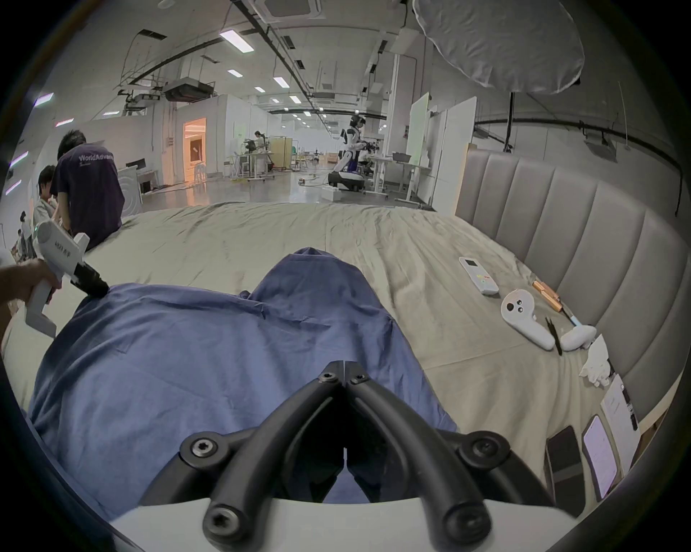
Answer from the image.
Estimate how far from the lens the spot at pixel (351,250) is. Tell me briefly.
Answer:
From where the picture was taken, the spot at pixel (351,250) is about 18.0 inches away.
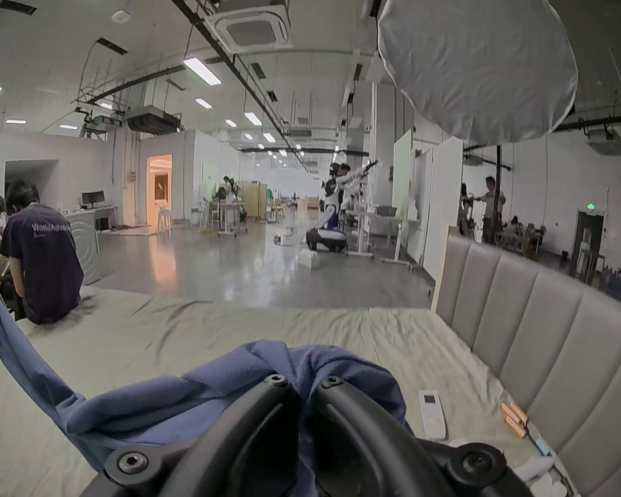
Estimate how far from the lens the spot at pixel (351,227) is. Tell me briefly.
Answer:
From where the picture was taken, the spot at pixel (351,227) is about 203.3 inches away.
